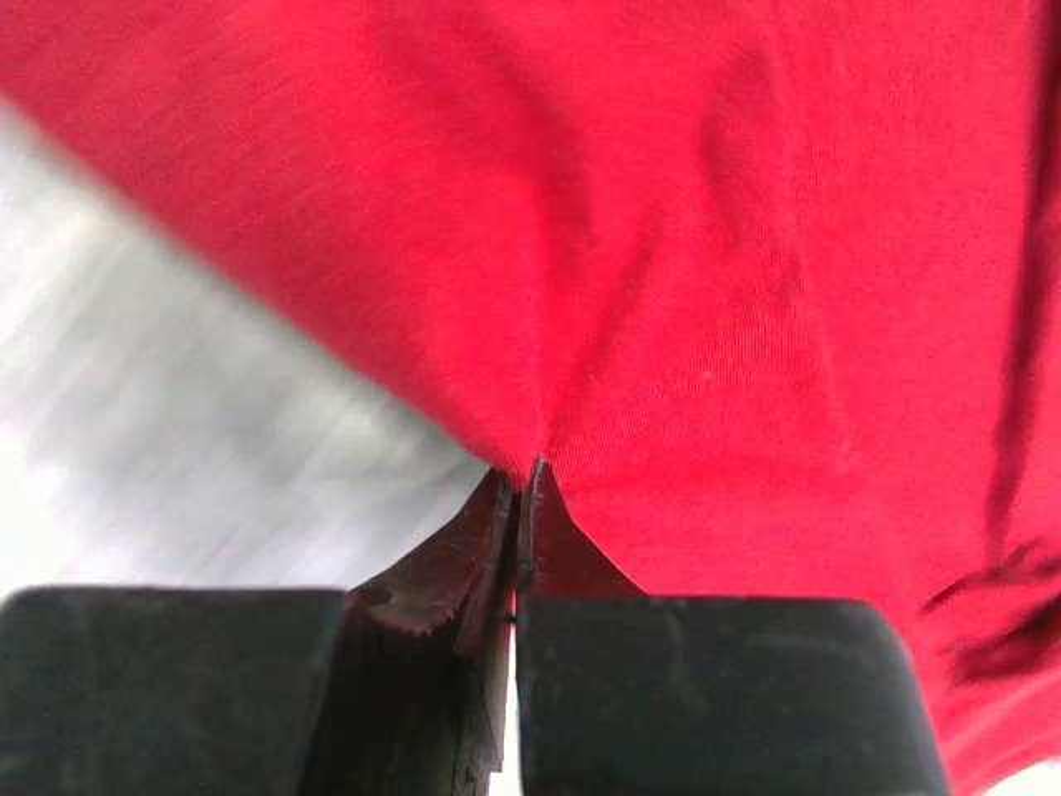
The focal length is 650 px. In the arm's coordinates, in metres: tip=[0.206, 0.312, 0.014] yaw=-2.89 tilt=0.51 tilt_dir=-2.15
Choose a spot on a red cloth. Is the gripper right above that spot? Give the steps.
Red cloth: pixel (713, 256)
Where the gripper would land: (504, 448)
Gap right in the image ~ 0.056 m
Gap up in the image ~ 0.040 m
Image right, in the arm's axes = (cos(yaw), sin(yaw)) = (cos(-2.89), sin(-2.89)) = (-0.969, -0.249)
Image up, in the arm's axes = (-sin(yaw), cos(yaw)) = (0.249, -0.969)
Move = gap right * image right + gap up * image up = 0.056 * (-0.969, -0.249) + 0.040 * (0.249, -0.969) = (-0.044, -0.053) m
Target = tip + move = (0.206, 0.312) + (-0.044, -0.053) = (0.162, 0.259) m
Distance to move = sqrt((-0.044)**2 + (-0.053)**2) = 0.069 m
Lined up (within 0.02 m)? 0.069 >= 0.02, so no
